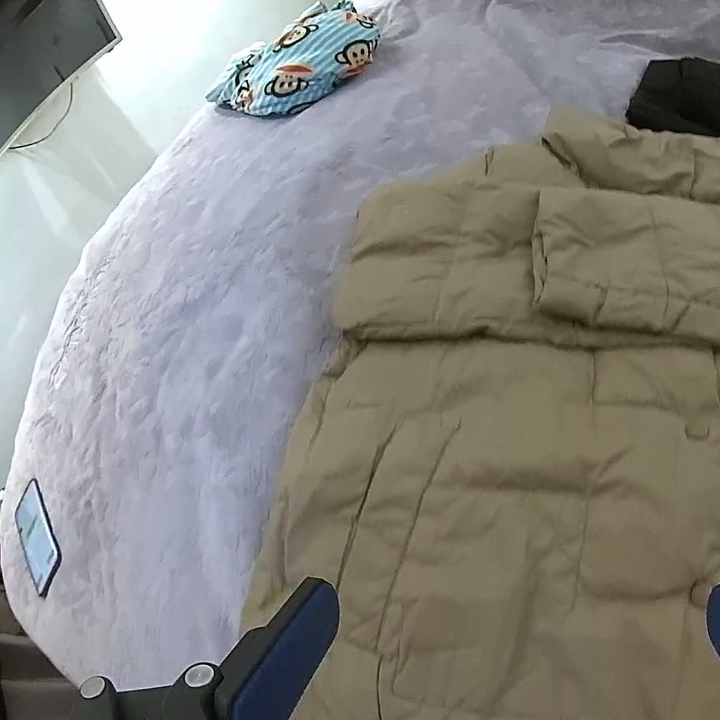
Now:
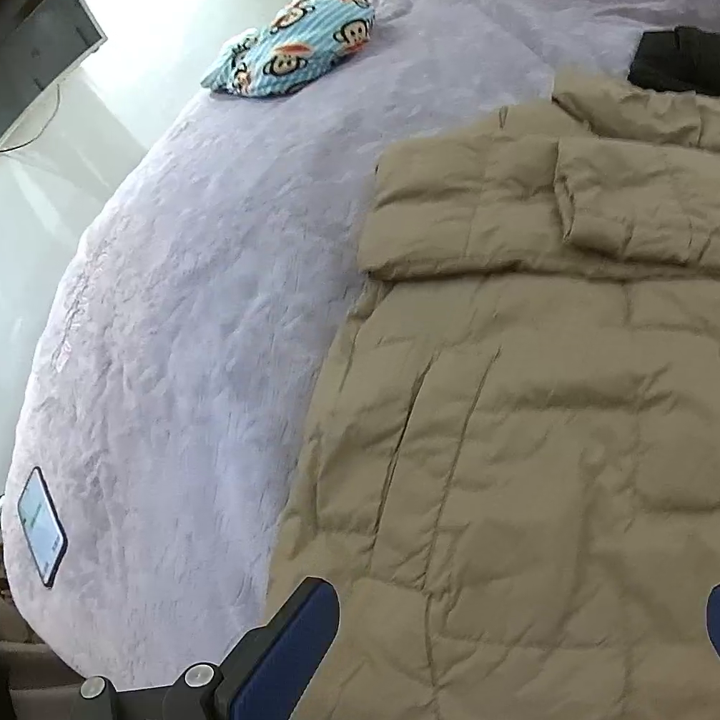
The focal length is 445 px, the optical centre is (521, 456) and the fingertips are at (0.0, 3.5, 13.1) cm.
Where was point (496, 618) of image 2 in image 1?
[439, 685]
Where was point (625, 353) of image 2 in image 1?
[581, 436]
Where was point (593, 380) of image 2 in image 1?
[545, 465]
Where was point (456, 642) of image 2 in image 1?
[402, 702]
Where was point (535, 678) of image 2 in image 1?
out of view
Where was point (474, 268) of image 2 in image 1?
[442, 334]
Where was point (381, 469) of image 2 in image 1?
[342, 535]
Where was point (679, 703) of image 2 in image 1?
out of view
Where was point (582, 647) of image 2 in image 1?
[517, 717]
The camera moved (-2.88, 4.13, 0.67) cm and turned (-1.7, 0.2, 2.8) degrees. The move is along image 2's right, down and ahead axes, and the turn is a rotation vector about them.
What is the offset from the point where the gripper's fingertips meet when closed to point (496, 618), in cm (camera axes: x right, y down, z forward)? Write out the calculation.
Same point in image 1: (439, 685)
Lens distortion: too large to triangulate
Estimated depth ≈ 22.6 cm
Right of the camera ≈ -1.3 cm
Down from the camera ≈ 8.6 cm
From the fingertips = (right, down, depth) - fingertips = (-1.3, 8.6, 22.6) - (0.0, 3.5, 13.1) = (-1.3, 5.1, 9.5) cm
Between the fingers? no
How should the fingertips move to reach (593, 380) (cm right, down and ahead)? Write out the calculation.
Same point in image 1: (545, 465)
Lens distortion: small
Corrected for the turn = (545, 465) rotated by (1.7, -0.2, -2.8) degrees = (544, 451)
Parallax in y = 451 - 380 = 71 px
Pixels from centre = 451 - 456 = -5 px
Depth = (focal length × move down - pixels from centre × move ahead) / parallax = (445 × 4.13 - (-5) × 0.67) / 71 = (1837.85 - (-3.35)) / 71 = 1841.2 / 71 = 25.9 cm
Right of the camera = (x - centre x) × depth / focal length = (593 - 521) × 25.9 / 445 = 4.2 cm
Down from the camera = (y - centre y) × depth / focal length = (380 - 456) × 25.9 / 445 = -4.4 cm
From the fingertips = (right, down, depth) - fingertips = (4.2, -4.4, 25.9) - (0.0, 3.5, 13.1) = (4.2, -7.9, 12.8) cm
Between the fingers? no
